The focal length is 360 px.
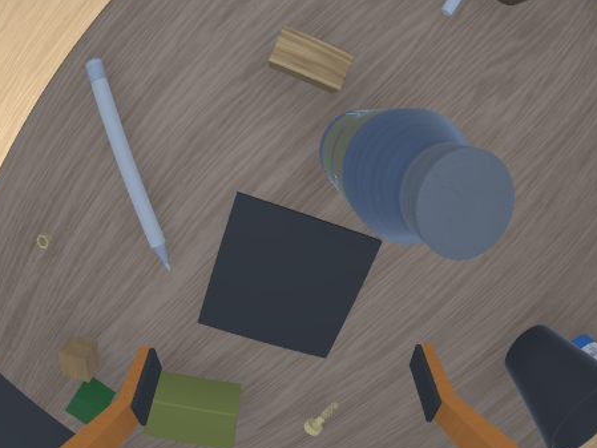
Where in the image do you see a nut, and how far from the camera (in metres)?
(47,238), 0.203 metres

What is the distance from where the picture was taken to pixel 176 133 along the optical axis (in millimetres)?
195

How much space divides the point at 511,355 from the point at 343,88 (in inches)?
9.71

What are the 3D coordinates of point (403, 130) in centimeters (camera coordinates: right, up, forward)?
(3.3, 2.9, 10.6)

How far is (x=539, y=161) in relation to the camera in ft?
0.698

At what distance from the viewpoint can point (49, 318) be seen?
226 mm

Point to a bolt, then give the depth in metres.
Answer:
(315, 423), 0.255 metres

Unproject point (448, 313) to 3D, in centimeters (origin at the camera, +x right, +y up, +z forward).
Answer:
(10.9, -6.4, 24.2)

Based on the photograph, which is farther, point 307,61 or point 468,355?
point 468,355

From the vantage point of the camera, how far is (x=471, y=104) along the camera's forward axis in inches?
7.85

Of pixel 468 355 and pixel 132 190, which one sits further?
pixel 468 355

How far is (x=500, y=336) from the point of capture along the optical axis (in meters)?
0.254

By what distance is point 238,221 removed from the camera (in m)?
0.209

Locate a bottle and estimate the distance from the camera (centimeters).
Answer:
(432, 189), 8.4 centimeters

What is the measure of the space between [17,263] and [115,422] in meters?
0.184

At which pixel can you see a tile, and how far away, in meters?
[285, 277], 0.221 meters

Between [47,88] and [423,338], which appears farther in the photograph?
[423,338]

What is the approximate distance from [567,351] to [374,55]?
248 mm

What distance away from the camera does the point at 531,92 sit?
19.8cm

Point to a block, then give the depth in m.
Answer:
(194, 411), 0.215 m

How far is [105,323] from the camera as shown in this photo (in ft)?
0.753

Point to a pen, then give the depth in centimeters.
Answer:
(125,158), 18.8 centimeters

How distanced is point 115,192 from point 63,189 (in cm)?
3.9
